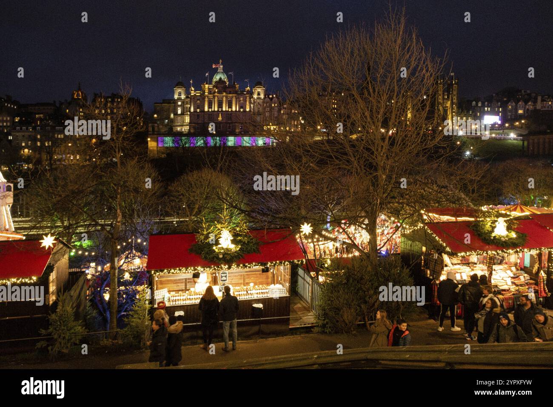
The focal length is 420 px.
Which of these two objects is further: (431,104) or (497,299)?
(431,104)

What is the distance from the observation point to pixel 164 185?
144ft

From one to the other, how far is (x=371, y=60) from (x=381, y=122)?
1729 mm

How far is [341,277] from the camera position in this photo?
976 centimetres

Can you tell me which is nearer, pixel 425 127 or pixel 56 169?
pixel 425 127

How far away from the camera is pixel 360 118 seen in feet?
37.1

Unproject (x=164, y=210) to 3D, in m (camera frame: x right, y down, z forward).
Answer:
(-8.15, 0.48, 30.19)

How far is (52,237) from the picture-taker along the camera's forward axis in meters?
9.78

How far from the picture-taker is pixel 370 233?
1111cm

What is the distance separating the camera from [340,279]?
9719 millimetres

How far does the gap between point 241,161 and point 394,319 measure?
1417 inches

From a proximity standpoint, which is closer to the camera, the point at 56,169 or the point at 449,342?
the point at 449,342

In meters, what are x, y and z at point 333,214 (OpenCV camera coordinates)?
(1.62, 0.31, 11.84)

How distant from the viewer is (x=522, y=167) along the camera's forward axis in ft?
157

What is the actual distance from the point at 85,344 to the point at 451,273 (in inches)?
321

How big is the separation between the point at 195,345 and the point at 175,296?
4.92ft

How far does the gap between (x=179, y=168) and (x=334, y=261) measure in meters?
55.8

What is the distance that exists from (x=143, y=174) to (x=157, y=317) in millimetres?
18197

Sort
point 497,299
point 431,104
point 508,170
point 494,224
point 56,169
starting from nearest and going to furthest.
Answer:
point 497,299, point 494,224, point 431,104, point 56,169, point 508,170

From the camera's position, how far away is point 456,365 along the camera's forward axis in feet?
10.0

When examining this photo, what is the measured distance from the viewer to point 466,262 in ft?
40.4

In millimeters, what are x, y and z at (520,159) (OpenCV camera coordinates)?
(38181, -6812, 64875)

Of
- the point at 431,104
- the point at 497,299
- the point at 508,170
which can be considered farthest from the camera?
the point at 508,170
